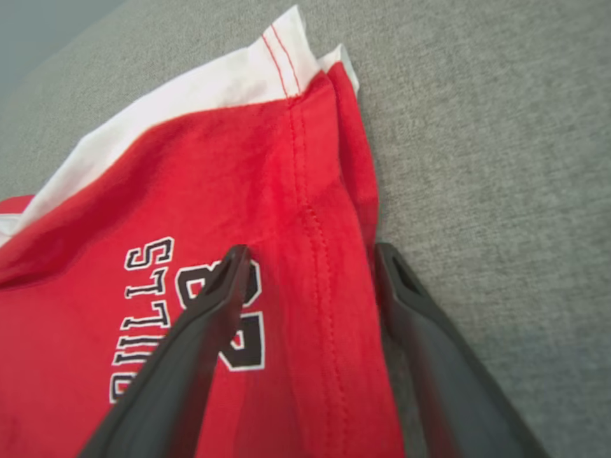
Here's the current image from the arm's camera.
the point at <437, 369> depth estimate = 2.6in
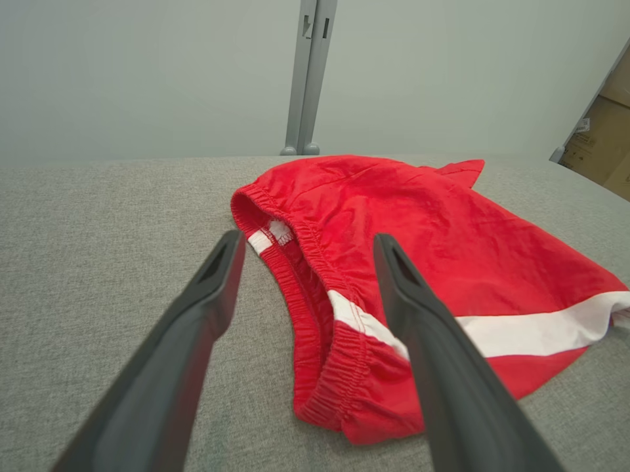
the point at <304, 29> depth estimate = 21.7in
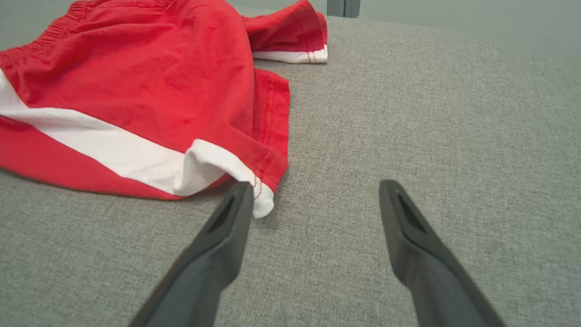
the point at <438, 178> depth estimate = 7.8in
